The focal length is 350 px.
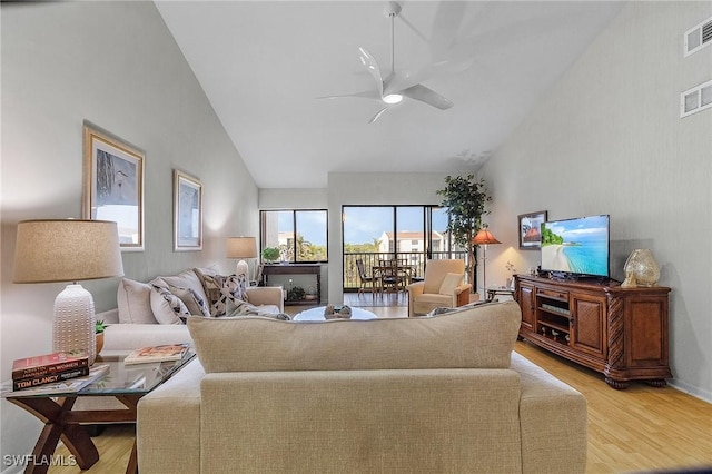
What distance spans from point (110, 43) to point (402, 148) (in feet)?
13.1

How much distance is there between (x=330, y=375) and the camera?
1095 mm

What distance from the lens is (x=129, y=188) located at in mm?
2785

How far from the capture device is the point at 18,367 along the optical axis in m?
1.37

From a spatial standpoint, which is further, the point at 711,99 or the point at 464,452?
the point at 711,99

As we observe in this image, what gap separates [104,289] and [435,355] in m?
2.36

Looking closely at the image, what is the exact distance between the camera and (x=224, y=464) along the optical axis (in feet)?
3.51

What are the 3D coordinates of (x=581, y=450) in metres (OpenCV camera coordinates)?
(0.68, 0.65, 1.07)

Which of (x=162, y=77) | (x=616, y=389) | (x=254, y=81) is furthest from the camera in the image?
(x=254, y=81)

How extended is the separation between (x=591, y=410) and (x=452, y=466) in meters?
1.90

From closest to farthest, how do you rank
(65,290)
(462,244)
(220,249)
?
(65,290) < (220,249) < (462,244)

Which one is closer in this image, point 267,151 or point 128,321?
point 128,321

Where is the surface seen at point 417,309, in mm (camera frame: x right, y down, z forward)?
(850, 1003, 4840)

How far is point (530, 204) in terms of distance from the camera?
479 centimetres

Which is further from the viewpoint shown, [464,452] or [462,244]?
[462,244]

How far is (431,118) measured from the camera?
192 inches

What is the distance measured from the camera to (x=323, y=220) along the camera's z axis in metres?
7.48

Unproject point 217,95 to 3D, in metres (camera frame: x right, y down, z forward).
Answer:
(-1.70, -1.74, 4.31)

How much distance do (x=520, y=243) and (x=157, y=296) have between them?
4.51 m

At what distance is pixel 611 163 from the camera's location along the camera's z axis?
3.31 metres

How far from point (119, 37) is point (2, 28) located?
40.2 inches

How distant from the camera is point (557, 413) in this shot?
107 cm

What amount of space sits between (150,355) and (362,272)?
226 inches
